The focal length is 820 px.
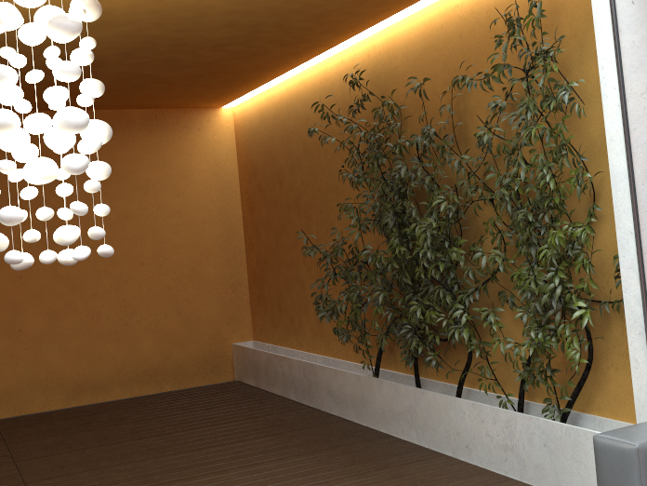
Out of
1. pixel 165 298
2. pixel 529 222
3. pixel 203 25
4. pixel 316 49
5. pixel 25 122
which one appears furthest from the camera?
pixel 165 298

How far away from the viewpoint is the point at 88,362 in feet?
27.4

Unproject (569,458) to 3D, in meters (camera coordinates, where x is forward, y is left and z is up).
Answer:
(4.47, -1.28, -1.12)

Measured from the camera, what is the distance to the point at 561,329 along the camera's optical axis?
14.2 ft

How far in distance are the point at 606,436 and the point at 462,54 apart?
2876 millimetres

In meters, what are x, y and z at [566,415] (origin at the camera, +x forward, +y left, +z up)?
(4.65, -1.33, -0.94)

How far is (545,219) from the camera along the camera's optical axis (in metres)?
4.81

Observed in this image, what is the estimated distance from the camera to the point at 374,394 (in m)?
6.28

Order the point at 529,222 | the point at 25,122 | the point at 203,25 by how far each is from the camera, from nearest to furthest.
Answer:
1. the point at 25,122
2. the point at 529,222
3. the point at 203,25

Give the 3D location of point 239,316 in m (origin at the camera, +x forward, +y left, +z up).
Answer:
(9.07, 0.93, -0.80)

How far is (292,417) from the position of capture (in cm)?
694

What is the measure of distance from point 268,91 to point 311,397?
3.03 m

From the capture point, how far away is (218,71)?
7.10m

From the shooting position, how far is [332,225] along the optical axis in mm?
7193

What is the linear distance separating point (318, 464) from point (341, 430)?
0.87 metres

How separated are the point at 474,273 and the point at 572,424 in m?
0.99

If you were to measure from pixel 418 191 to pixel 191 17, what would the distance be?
2007mm

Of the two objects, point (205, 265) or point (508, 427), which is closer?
point (508, 427)

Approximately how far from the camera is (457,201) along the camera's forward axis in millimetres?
4846

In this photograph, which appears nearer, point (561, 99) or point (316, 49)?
point (561, 99)

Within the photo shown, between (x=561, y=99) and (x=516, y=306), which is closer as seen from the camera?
(x=561, y=99)

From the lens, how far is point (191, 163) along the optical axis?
887cm

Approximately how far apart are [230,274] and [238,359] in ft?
3.05
